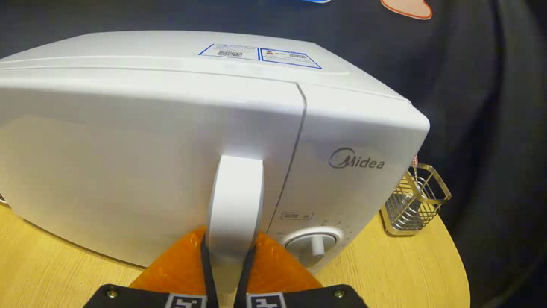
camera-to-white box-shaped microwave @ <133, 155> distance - 106 mm.
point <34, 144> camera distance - 99 mm.
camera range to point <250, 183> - 103 mm.
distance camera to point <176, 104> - 91 mm.
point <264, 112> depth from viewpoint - 96 mm.
